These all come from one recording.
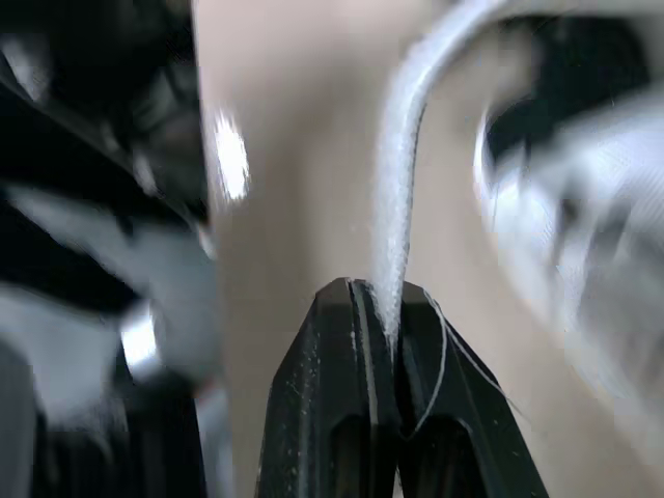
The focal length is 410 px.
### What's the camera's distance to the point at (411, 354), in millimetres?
64

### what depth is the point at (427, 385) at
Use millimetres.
60

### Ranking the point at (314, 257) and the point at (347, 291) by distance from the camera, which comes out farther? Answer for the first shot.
point at (314, 257)

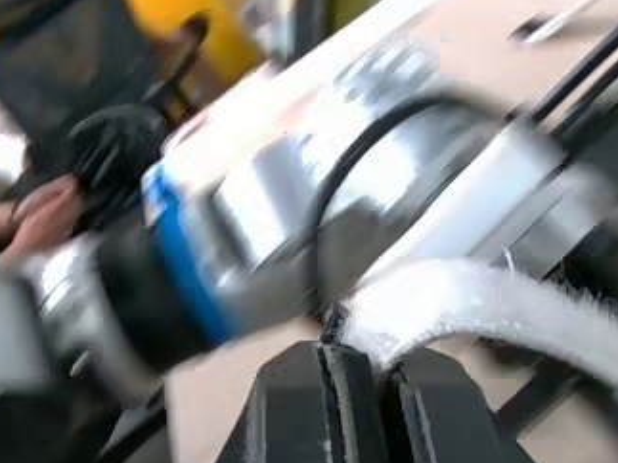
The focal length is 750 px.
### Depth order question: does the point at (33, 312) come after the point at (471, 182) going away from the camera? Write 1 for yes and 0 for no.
1

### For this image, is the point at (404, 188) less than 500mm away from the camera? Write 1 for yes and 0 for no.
1

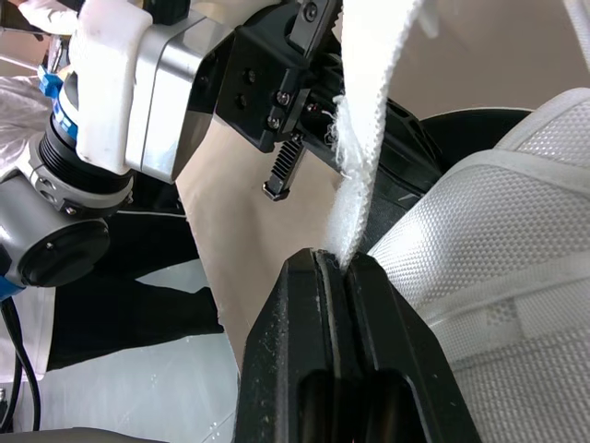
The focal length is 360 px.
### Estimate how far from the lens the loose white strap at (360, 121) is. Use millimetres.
75

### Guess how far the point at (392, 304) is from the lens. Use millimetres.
67

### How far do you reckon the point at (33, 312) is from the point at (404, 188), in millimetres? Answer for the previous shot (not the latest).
154

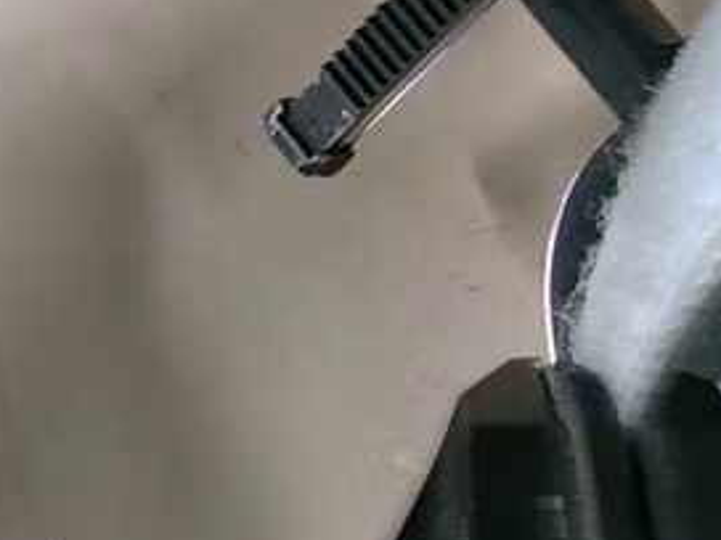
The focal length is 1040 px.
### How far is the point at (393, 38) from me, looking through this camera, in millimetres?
152

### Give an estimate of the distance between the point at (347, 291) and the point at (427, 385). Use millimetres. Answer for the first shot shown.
22

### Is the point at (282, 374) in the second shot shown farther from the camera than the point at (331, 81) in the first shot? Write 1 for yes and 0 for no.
0

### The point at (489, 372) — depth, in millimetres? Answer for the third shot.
82

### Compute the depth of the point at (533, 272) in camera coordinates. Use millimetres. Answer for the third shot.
83

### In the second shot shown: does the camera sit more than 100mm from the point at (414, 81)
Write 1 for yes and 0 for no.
1

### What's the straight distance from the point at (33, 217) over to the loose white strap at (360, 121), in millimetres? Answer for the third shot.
227

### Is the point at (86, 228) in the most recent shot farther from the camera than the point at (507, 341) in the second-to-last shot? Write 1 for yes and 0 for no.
1

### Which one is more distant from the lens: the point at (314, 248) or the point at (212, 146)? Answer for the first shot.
point at (212, 146)

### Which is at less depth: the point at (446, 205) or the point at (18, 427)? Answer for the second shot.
point at (446, 205)

